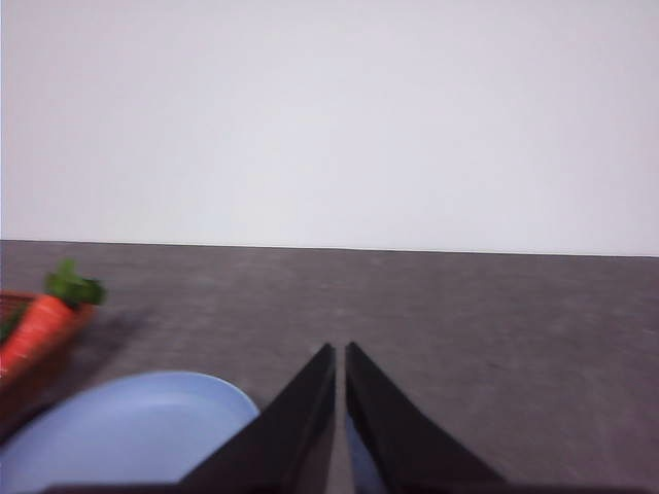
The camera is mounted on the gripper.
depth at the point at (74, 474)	36.3 centimeters
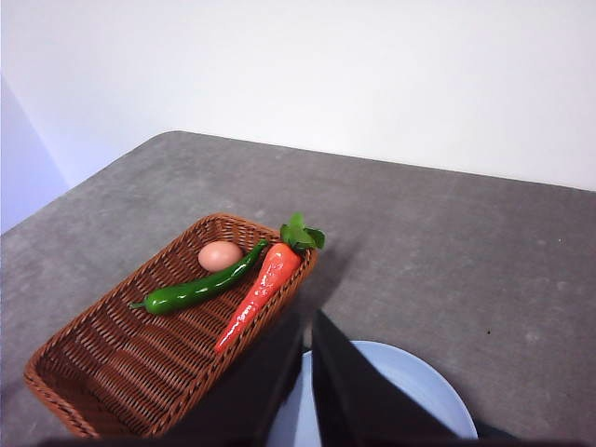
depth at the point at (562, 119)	56.3 centimeters
